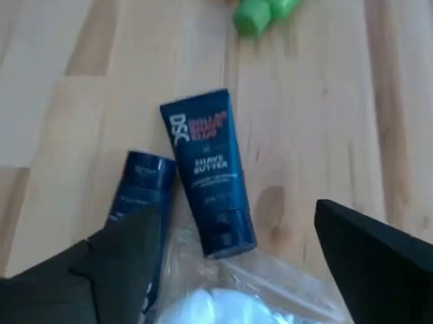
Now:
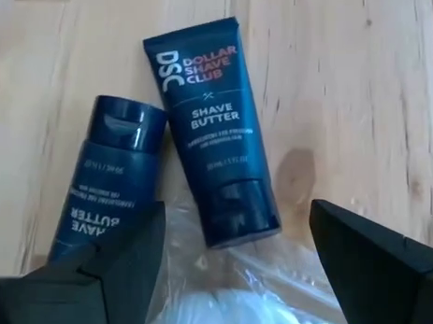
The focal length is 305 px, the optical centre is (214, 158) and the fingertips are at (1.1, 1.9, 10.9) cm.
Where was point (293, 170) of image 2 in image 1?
[268, 203]
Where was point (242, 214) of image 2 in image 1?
[229, 234]
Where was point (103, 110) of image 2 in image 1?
[133, 161]
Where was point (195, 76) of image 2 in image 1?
[197, 134]
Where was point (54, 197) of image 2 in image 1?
[94, 221]
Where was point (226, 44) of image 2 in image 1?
[220, 109]
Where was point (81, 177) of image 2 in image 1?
[118, 207]
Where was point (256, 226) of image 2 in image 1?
[238, 242]
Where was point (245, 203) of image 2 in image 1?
[231, 227]
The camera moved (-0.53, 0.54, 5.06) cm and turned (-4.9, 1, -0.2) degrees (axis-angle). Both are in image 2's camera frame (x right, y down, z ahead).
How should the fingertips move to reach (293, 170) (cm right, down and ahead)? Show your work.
Match in image 1: (268, 203)
Lens distortion: small
Without the rotation = (268, 203) rotated by (4.9, -1, 0.2) degrees = (262, 177)
Disparity in x = 262 - 293 = -31 px
Pixels from centre = 262 - 214 = 48 px
Depth = (focal length · move right - pixels from centre · move ahead) / disparity = (305 · (-0.53) - 48 · 5.06) / (-31) = (-161.65 - 242.88) / (-31) = -404.53 / (-31) = 13.0 cm
Right of the camera = (x - centre x) · depth / focal length = (293 - 214) · 13.0 / 305 = 3.4 cm
Down from the camera = (y - centre y) · depth / focal length = (170 - 158) · 13.0 / 305 = 0.5 cm
From the fingertips = (right, down, depth) - fingertips = (3.4, 0.5, 13.0) - (1.1, 1.9, 10.9) = (2.3, -1.4, 2.1) cm
Is that point where the fingertips would close? no
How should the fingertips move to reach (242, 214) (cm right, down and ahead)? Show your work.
Match in image 1: (229, 234)
Lens distortion: small
Without the rotation = (229, 234) rotated by (4.9, -1, 0.2) degrees = (223, 207)
Disparity in x = 223 - 242 = -19 px
Pixels from centre = 223 - 214 = 9 px
Depth = (focal length · move right - pixels from centre · move ahead) / disparity = (305 · (-0.53) - 9 · 5.06) / (-19) = (-161.65 - 45.54) / (-19) = -207.19 / (-19) = 10.9 cm
Right of the camera = (x - centre x) · depth / focal length = (242 - 214) · 10.9 / 305 = 1.0 cm
Down from the camera = (y - centre y) · depth / focal length = (214 - 158) · 10.9 / 305 = 2.0 cm
From the fingertips = (right, down, depth) - fingertips = (1.0, 2.0, 10.9) - (1.1, 1.9, 10.9) = (-0.1, 0.1, 0.0) cm
Is that point where the fingertips would close? yes
